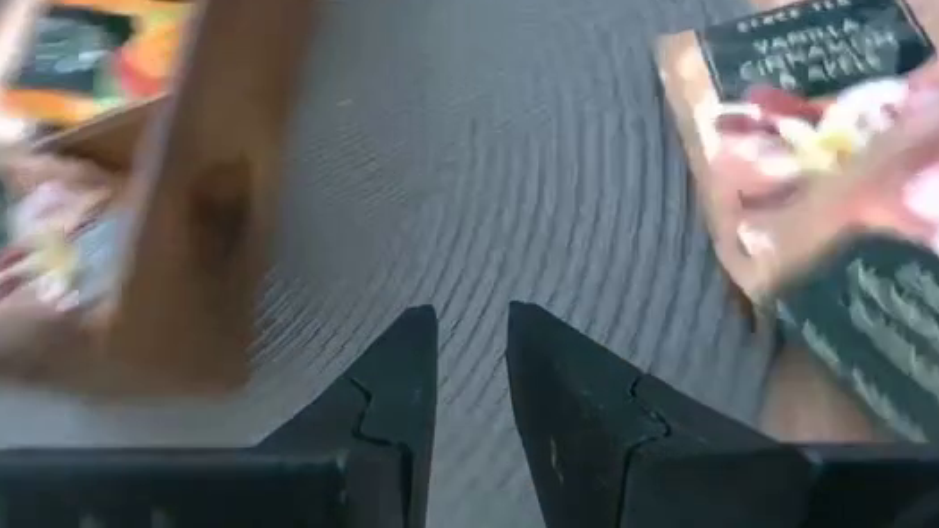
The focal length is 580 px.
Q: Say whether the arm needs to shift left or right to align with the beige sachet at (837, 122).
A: right
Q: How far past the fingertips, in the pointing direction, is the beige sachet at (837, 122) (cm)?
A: 3.1
